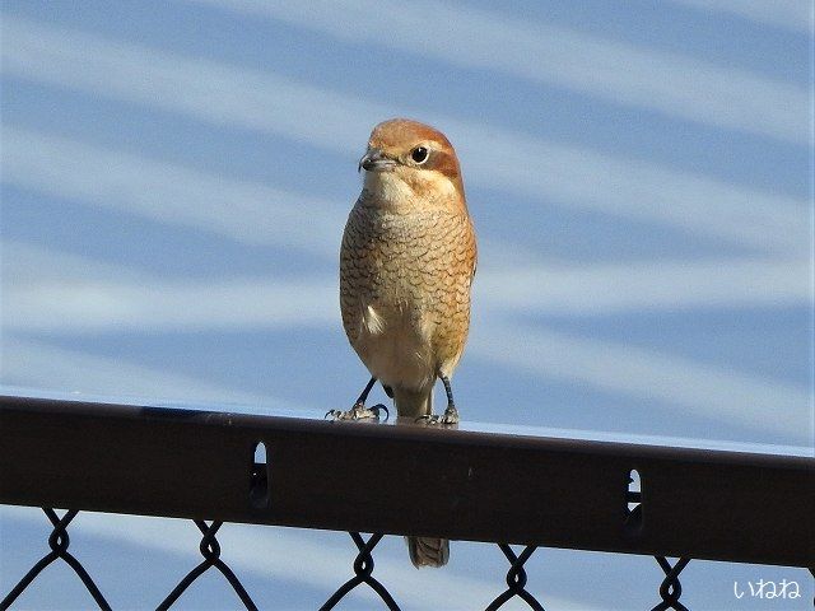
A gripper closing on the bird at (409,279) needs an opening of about 5 cm.
